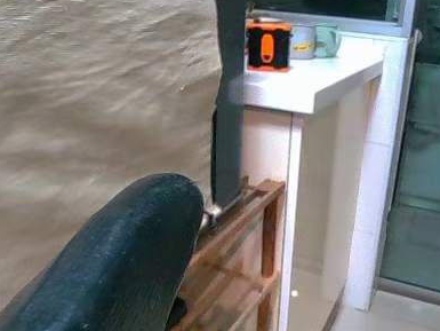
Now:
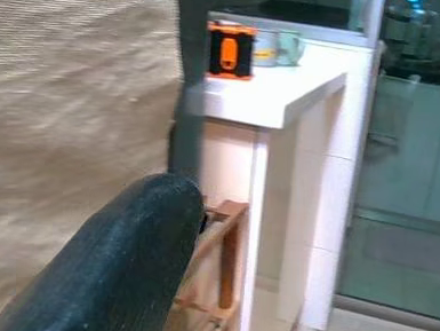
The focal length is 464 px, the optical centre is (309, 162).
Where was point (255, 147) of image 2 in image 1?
[291, 131]
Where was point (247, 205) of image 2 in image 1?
[284, 183]
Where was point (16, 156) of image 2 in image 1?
[95, 131]
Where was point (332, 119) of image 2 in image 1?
[373, 108]
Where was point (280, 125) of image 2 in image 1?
[311, 111]
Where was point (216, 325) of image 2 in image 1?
[259, 291]
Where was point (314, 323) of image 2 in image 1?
[356, 303]
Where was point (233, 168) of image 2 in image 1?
[273, 150]
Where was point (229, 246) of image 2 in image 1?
[270, 221]
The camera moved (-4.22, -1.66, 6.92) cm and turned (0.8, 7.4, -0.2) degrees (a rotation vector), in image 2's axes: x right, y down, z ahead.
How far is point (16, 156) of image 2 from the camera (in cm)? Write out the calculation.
In image 1: (95, 131)
Lens distortion: small
Corrected for the turn = (95, 131) rotated by (-0.8, -7.4, 0.2) degrees = (18, 135)
Shift in y = 135 - 156 = -21 px
Pixels from centre = 135 - 162 = -27 px
Depth = (focal length * move down - pixels from centre * move ahead) / shift = (464 * (-1.66) - (-27) * 6.92) / (-21) = (-770.24 - (-186.84)) / (-21) = -583.4 / (-21) = 27.8 cm
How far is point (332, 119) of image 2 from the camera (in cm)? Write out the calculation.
In image 1: (373, 108)
Lens distortion: small
Corrected for the turn = (373, 108) rotated by (-0.8, -7.4, 0.2) degrees = (313, 115)
Shift in x = 313 - 332 = -19 px
Pixels from centre = 313 - 309 = 4 px
Depth = (focal length * move right - pixels from centre * move ahead) / shift = (464 * (-4.22) - 4 * 6.92) / (-19) = (-1958.08 - 27.68) / (-19) = -1985.76 / (-19) = 104.5 cm
